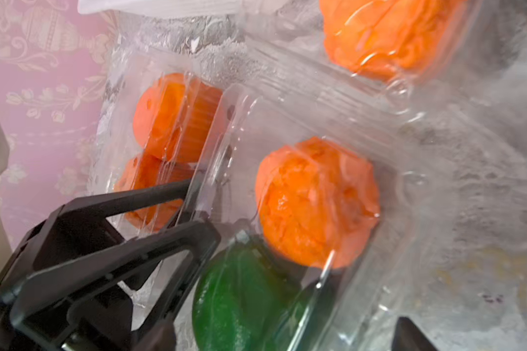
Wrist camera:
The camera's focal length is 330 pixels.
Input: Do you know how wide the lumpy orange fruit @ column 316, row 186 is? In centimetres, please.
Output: 6.4
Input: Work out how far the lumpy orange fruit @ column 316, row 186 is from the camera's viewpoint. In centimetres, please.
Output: 15.4
